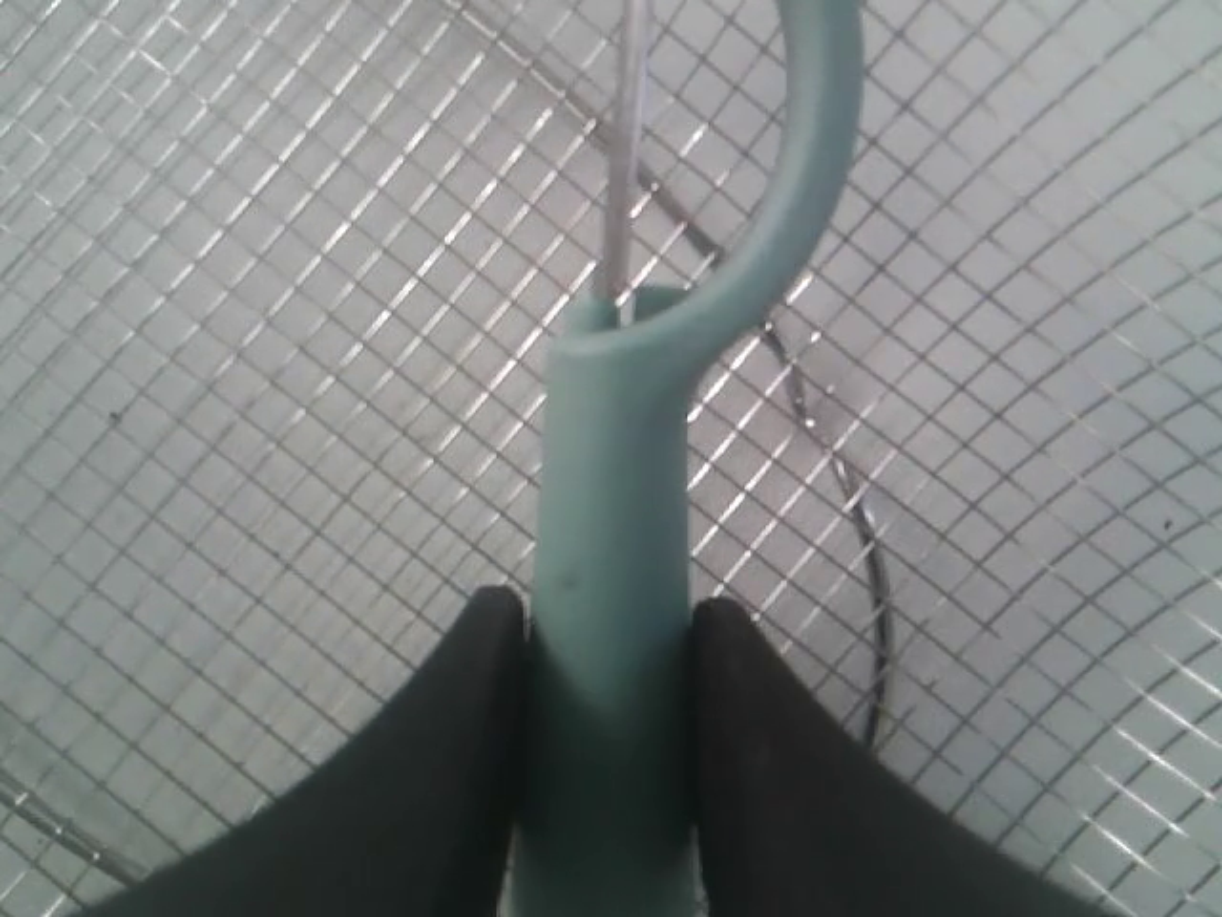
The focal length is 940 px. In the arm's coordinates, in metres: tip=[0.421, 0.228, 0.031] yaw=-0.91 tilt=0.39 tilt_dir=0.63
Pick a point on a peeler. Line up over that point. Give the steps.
Peeler: at (611, 480)
Going straight down, the gripper lands at: (604, 665)
Offset right in the image ≈ 0.000 m
Offset up in the image ≈ 0.024 m
Image right, in the arm's axes = (cos(yaw), sin(yaw)) = (cos(-0.91), sin(-0.91)) = (0.614, -0.790)
Image up, in the arm's axes = (-sin(yaw), cos(yaw)) = (0.790, 0.614)
Move = offset right * image right + offset up * image up = 0.000 * (0.614, -0.790) + 0.024 * (0.790, 0.614) = (0.019, 0.015) m
Goal = tip + move = (0.421, 0.228) + (0.019, 0.015) = (0.440, 0.243) m
Distance to move = sqrt(0.019^2 + 0.015^2) = 0.024 m
Lined up to begin with (within 0.02 m)? 0.024 >= 0.02, so no
